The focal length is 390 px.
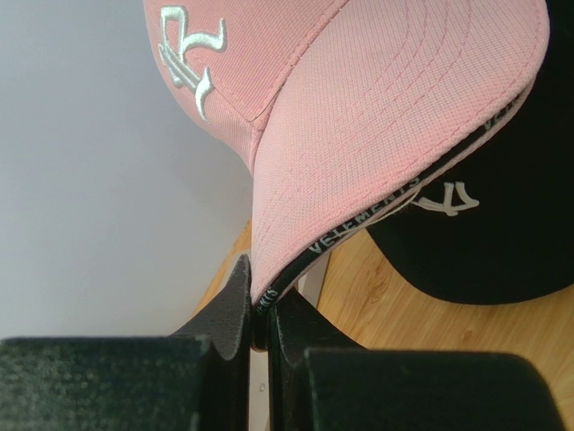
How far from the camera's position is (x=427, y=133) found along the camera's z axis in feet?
0.271

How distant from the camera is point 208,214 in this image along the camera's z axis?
64.3cm

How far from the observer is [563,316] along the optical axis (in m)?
0.254

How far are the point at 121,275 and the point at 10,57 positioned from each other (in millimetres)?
333

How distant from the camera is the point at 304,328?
3.24 inches

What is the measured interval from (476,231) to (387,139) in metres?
0.196

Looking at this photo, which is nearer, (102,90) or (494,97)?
(494,97)

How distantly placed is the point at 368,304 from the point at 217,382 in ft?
1.166

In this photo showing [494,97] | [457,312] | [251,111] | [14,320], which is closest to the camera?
[494,97]

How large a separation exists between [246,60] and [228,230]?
0.537m

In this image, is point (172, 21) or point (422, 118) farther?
point (172, 21)

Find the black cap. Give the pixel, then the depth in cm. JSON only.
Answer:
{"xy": [524, 216], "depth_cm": 24.3}

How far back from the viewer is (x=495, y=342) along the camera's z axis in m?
0.277

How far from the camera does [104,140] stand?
21.61 inches

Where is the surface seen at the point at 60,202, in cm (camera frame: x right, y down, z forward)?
(-32.5, -1.9, 53.4)

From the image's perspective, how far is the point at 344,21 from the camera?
11.8 centimetres

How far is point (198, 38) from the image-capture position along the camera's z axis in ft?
0.481

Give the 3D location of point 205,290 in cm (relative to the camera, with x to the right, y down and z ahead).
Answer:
(-14.1, 12.9, 66.2)
